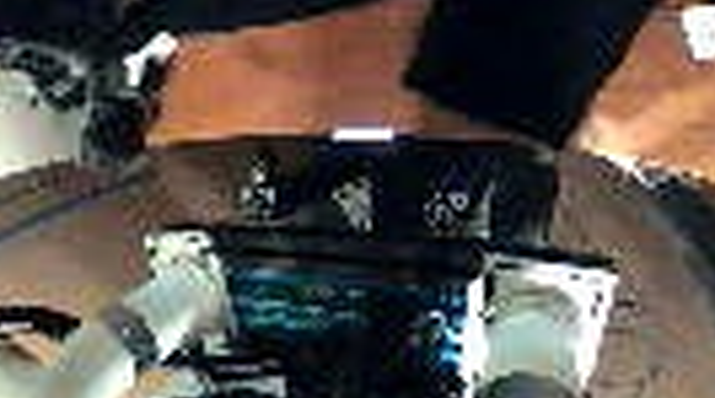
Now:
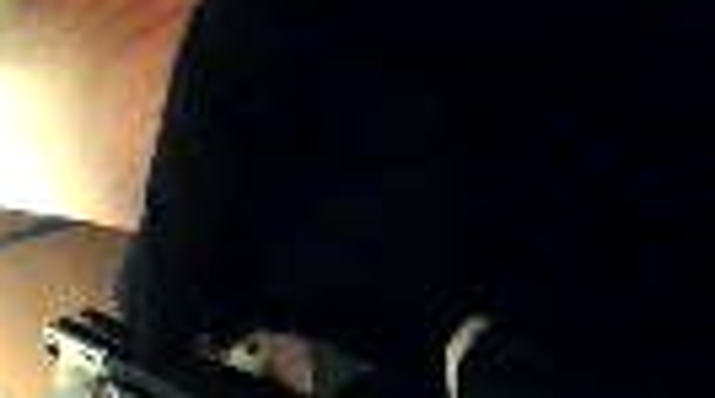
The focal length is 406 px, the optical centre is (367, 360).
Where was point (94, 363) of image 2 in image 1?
[197, 241]
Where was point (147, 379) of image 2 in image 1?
[242, 237]
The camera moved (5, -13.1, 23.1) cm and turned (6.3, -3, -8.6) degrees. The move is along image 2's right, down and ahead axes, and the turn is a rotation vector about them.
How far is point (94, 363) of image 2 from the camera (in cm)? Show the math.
Same point in image 1: (197, 241)
Lens distortion: too large to triangulate
Estimated depth ≈ 29.5 cm
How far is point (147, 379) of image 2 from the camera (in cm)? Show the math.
Same point in image 1: (242, 237)
Lens distortion: too large to triangulate
Estimated depth ≈ 27.2 cm
